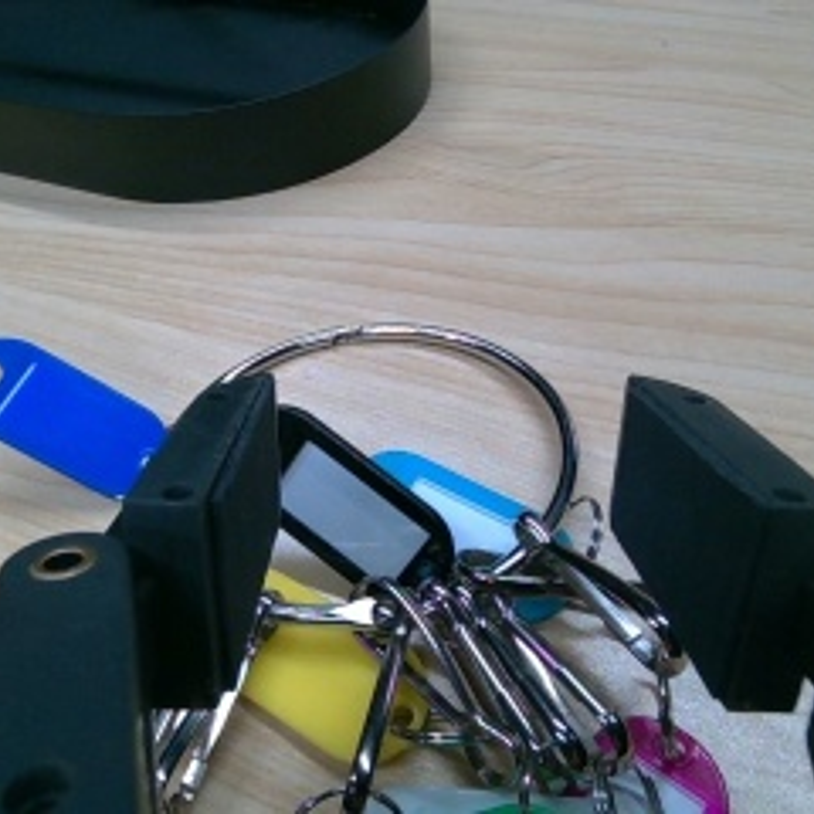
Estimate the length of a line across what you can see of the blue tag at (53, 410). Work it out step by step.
True size ~ 1.9 cm
Edges: (31, 453), (76, 370)
Size in pixels = sqrt((76 - 31)**2 + (453 - 370)**2) = 94 px
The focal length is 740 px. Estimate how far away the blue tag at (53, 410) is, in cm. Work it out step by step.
Distance = focal length * true size / size in pixels = 740 * 1.9 / 94 = 15.0 cm
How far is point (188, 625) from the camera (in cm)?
7.4
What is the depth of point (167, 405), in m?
0.176
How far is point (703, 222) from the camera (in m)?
0.207
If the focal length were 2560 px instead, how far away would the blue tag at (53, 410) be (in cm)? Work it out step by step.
Distance = focal length * true size / size in pixels = 2560 * 1.9 / 94 = 51.7 cm
